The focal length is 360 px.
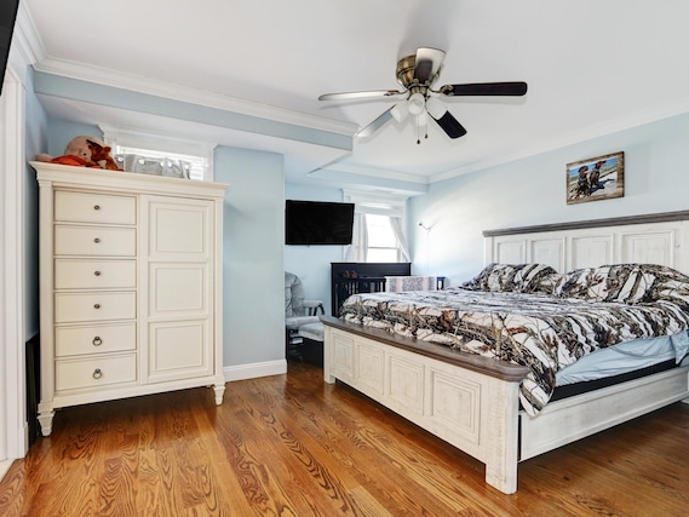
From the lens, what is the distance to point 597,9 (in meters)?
1.94

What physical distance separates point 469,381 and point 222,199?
2.22 metres

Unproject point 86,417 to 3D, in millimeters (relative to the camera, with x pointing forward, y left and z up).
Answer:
(2682, 1871, -1152)

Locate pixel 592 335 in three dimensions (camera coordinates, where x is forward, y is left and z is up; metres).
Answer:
(2.05, -1.43, -0.45)

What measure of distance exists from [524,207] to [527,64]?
221cm

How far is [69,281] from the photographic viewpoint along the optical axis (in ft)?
7.96

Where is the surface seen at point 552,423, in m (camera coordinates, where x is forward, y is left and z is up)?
(1.94, -1.13, -0.89)

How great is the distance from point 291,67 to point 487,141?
253cm

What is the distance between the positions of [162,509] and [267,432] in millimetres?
814

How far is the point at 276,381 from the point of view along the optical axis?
3.45 meters

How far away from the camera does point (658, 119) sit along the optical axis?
3175mm

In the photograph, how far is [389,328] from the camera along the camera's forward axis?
2.85 metres

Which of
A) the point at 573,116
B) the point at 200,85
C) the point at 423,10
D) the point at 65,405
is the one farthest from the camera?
the point at 573,116

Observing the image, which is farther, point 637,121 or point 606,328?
point 637,121

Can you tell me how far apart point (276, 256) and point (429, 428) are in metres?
2.22

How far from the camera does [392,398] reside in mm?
2535

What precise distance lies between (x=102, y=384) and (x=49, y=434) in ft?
1.27

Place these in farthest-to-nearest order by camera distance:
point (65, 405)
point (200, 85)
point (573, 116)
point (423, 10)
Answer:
point (573, 116), point (200, 85), point (65, 405), point (423, 10)

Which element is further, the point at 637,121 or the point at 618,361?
the point at 637,121

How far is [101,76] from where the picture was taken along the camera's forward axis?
105 inches

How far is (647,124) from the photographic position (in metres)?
3.25

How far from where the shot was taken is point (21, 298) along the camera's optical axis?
2.10 meters

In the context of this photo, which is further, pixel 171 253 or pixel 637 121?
pixel 637 121
